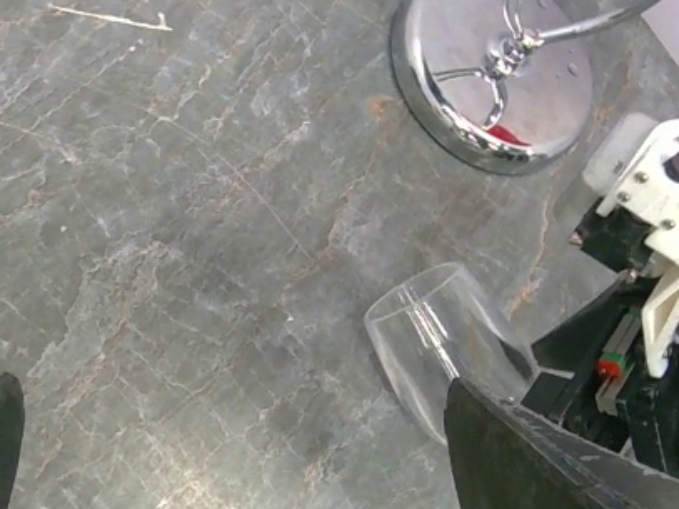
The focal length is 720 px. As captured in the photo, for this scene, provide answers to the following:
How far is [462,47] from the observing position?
0.480 m

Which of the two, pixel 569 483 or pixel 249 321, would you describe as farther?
pixel 249 321

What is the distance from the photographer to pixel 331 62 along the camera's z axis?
459mm

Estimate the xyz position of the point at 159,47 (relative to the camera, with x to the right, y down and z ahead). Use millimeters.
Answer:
(-104, -118, 411)

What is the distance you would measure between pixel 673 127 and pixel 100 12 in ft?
0.989

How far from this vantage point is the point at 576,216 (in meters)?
0.490

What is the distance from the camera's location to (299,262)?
40.8 cm

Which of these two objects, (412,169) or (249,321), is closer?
(249,321)

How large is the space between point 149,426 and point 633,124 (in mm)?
245

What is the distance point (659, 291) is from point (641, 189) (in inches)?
1.39

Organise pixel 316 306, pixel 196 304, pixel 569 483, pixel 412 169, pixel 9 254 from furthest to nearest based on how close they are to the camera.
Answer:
pixel 412 169 → pixel 316 306 → pixel 196 304 → pixel 9 254 → pixel 569 483

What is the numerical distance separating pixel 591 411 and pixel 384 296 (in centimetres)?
18.2

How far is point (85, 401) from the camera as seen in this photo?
334 millimetres

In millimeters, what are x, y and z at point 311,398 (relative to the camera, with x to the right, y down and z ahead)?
(-16, 78, 386)

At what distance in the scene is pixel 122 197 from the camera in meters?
0.375

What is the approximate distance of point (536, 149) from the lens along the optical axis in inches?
19.05

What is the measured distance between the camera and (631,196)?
230 mm

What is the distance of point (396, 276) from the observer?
17.03 inches

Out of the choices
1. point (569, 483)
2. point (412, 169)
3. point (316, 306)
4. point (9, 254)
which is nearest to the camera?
point (569, 483)

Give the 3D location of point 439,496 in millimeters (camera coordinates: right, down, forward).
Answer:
(55, 135, 401)

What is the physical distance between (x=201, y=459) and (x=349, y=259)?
0.143 meters

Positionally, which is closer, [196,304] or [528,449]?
[528,449]

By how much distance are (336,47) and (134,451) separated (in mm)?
275
